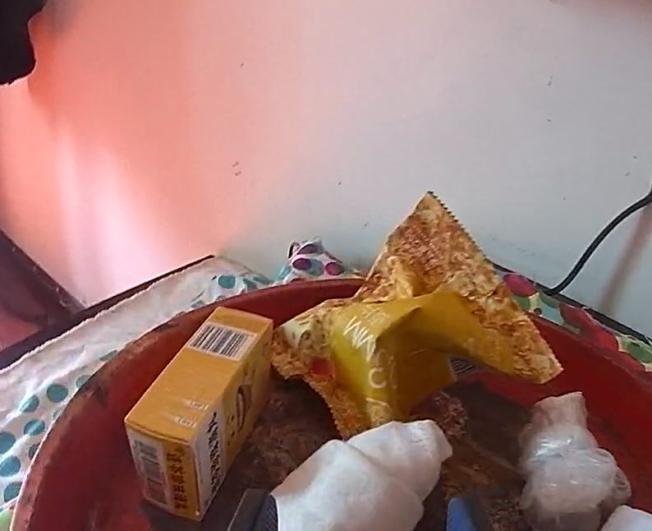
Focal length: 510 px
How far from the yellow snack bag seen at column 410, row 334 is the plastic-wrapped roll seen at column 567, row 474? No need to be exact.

0.09 m

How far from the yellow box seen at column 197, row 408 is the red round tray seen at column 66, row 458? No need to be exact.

0.06 m

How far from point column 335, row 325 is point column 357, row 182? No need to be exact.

0.34 m

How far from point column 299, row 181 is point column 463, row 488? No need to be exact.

0.45 m

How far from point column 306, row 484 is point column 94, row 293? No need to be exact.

1.14 m

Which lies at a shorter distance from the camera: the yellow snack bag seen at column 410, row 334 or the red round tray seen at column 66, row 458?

the red round tray

